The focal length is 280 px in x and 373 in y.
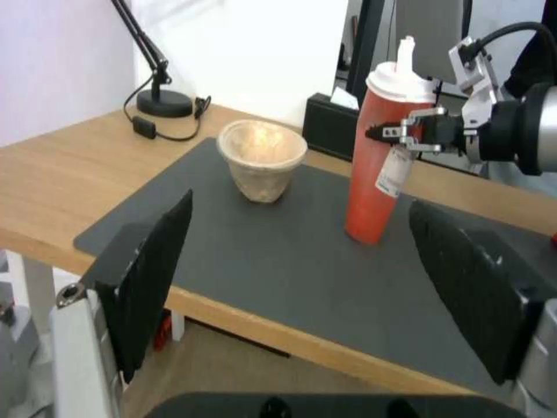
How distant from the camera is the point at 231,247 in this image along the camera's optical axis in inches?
14.89

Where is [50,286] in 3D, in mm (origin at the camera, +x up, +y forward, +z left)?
(-85, 397, 329)

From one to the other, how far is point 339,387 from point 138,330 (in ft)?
4.114

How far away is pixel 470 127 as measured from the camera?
1.080 feet

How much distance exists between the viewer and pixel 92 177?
44.8cm

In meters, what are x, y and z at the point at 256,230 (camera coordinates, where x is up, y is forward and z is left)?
(-0.025, 0.417, 0.033)

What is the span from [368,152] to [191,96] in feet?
2.430

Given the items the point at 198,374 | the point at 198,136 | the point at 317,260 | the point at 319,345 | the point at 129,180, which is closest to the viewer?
the point at 319,345

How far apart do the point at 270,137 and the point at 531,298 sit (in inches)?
19.85

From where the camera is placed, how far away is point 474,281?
91 mm

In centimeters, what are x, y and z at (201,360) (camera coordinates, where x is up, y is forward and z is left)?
(-47.3, 115.5, 32.1)

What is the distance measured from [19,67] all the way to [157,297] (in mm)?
1043

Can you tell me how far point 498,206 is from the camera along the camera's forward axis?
658mm

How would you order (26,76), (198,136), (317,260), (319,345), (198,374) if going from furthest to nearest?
(198,374), (26,76), (198,136), (317,260), (319,345)

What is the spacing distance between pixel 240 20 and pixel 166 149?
1.475 feet

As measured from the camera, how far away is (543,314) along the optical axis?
0.239 ft

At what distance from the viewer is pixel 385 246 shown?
0.445 meters

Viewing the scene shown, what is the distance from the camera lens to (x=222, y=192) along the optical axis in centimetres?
48.1

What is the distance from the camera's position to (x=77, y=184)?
427 millimetres

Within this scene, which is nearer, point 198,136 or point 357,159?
point 357,159

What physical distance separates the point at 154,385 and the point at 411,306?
1.038 metres

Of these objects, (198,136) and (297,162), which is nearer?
(297,162)

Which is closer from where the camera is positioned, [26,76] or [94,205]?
[94,205]
